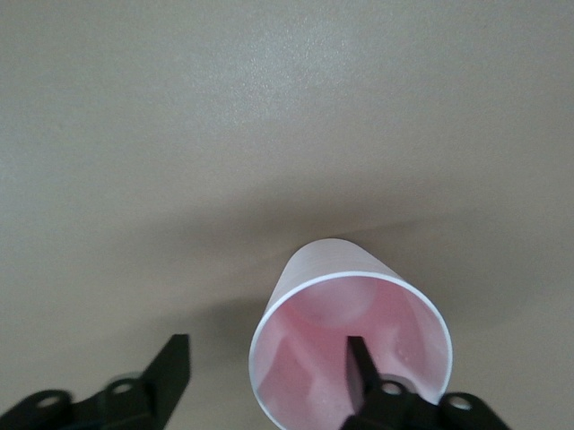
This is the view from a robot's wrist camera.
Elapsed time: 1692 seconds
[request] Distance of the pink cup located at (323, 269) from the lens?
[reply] 0.143 m
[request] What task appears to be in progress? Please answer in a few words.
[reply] Grasping a cup.
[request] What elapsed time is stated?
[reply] The stated elapsed time is 1692 seconds.
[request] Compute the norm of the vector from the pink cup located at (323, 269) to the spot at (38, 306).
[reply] 0.187 m
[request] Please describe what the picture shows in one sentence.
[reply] A cup with a pink interior and a white rim lies on a plain, light greyish-beige surface, with one black gripper finger at its opening and the other to its left.
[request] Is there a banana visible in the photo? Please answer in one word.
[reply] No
